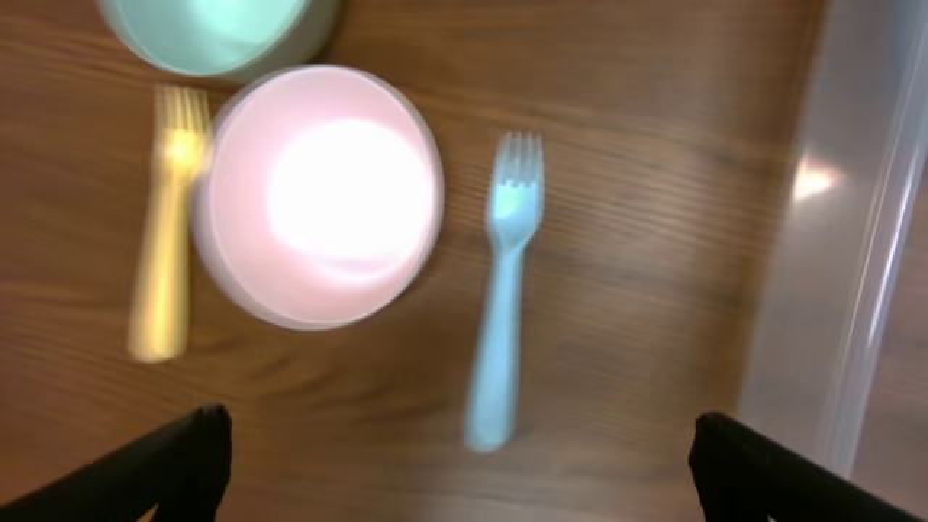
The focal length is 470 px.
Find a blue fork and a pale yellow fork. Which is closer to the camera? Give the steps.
Blue fork: pixel (516, 189), depth ≈ 24.0 cm
Pale yellow fork: pixel (160, 319), depth ≈ 28.2 cm
Depths: 24.0 < 28.2
Closer: blue fork
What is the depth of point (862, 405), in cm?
21.5
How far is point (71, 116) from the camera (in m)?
0.30
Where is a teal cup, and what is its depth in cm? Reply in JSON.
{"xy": [226, 38], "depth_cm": 27.1}
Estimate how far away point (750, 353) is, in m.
0.22
